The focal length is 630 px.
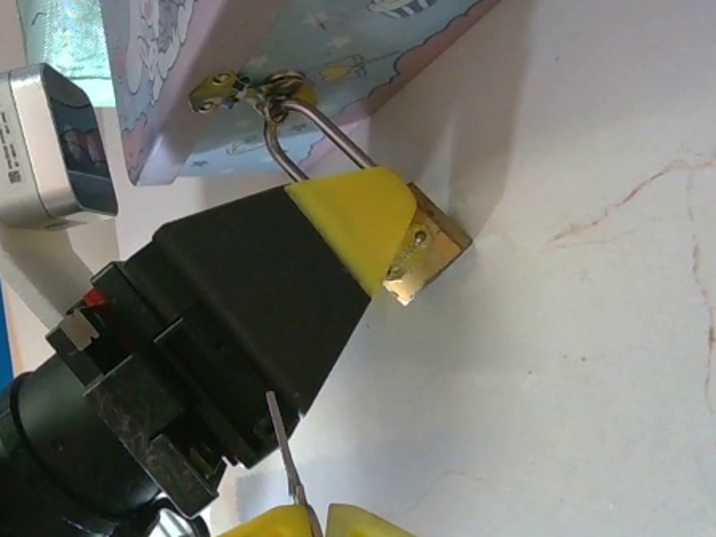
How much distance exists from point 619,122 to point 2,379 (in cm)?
71.3

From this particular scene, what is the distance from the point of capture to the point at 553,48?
0.158 metres

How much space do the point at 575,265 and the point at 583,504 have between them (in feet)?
0.199

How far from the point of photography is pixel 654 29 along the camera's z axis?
136mm

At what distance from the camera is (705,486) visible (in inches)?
5.20

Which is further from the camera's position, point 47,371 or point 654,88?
point 47,371

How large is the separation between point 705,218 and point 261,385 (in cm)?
10.2

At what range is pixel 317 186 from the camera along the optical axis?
165 millimetres

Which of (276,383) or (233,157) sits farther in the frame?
(233,157)

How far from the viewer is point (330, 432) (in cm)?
28.1

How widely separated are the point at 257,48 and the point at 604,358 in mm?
117

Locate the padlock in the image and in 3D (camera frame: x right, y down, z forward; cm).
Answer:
(434, 250), at (2.2, -0.5, 18.3)

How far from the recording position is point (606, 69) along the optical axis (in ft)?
0.478

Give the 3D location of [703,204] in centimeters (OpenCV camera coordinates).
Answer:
(6.8, -1.2, 12.9)

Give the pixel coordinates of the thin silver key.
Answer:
[287, 451]

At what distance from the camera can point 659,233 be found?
13.8cm

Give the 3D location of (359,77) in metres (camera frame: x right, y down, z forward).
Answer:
(0.000, -0.058, 0.198)

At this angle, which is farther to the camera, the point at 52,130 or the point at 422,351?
the point at 422,351

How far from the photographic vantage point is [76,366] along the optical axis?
151 millimetres
